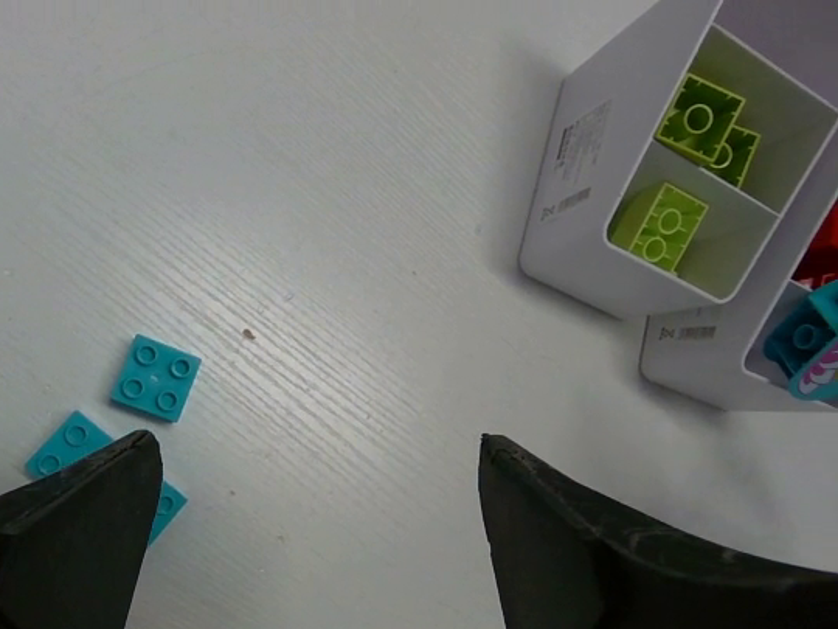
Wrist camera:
For grasp planning: is the width of the cyan lego at (155, 379) less than 0.01m?
1) No
2) Yes
1
Identify the direction, left or right, in which the green brick at (655, 225) must move to be horizontally centred in the picture.
1) right
2) left
2
Compared with the white container at (604, 156), is the cyan lego at (155, 379) down or up in the picture?
1) up
2) down
2
In relation to the cyan lego at (155, 379), is the white container at (604, 156) right or left in the image?
1) right
2) left
1
